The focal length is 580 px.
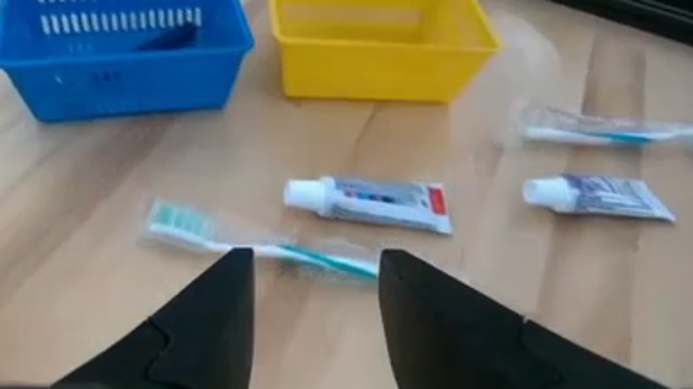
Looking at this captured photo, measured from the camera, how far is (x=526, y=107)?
17.82 inches

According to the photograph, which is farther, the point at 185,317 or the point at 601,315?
the point at 601,315

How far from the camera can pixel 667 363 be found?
1.076ft

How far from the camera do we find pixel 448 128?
41.8 centimetres

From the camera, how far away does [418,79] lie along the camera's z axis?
41.1cm

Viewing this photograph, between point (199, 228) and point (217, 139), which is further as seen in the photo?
point (217, 139)

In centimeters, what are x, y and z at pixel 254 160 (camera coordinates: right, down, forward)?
(-5.9, -2.2, 36.3)

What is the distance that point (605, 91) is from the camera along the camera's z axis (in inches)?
19.07

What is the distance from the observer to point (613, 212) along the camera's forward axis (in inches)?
15.07

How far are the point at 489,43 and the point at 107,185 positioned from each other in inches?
10.42

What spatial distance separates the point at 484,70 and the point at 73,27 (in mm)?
318

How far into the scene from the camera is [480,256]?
0.349 meters

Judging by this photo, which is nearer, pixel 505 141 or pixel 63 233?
pixel 63 233

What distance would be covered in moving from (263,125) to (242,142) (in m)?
0.023

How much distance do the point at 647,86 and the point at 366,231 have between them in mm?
302

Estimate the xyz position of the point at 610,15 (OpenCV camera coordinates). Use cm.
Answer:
(24.1, -16.6, 56.2)

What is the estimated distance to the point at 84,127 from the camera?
1.153 feet
